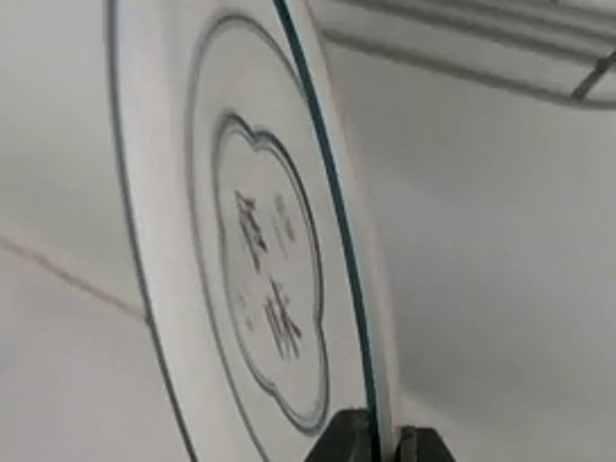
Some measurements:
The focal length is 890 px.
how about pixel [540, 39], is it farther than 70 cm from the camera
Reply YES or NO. NO
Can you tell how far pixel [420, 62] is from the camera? 36.3 cm
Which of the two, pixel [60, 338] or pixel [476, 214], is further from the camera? pixel [60, 338]
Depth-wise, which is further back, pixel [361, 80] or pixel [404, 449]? pixel [361, 80]
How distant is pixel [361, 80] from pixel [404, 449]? 27.2 cm
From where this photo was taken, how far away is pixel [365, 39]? 37.5 cm
